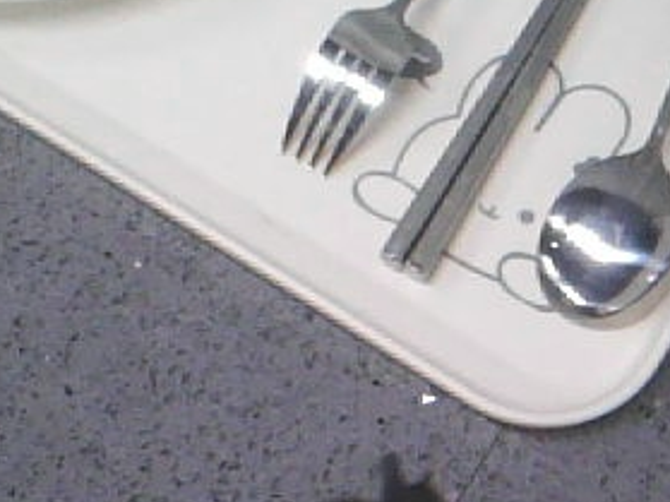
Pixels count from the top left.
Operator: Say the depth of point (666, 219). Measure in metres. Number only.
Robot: 0.32
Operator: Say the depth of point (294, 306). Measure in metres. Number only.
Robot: 0.32
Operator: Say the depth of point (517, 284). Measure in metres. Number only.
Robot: 0.32
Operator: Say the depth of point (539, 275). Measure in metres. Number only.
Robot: 0.32
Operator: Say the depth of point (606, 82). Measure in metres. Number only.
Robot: 0.35
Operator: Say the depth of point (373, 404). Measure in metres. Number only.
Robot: 0.31
